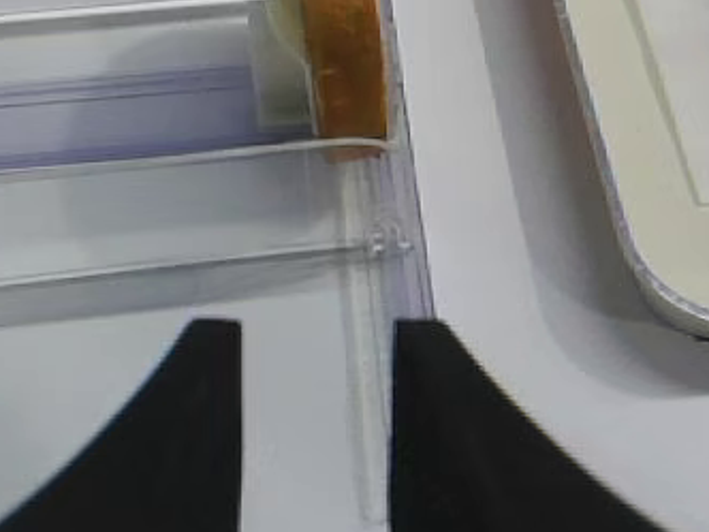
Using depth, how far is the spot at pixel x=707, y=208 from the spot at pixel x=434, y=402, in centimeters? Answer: 25.0
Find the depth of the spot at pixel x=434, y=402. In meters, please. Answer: 0.097
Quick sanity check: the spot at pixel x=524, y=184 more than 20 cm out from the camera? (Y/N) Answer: Y
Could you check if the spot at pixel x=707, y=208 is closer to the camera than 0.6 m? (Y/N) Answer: Y
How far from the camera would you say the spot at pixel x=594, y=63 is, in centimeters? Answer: 35.2
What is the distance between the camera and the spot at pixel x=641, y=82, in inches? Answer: 13.7
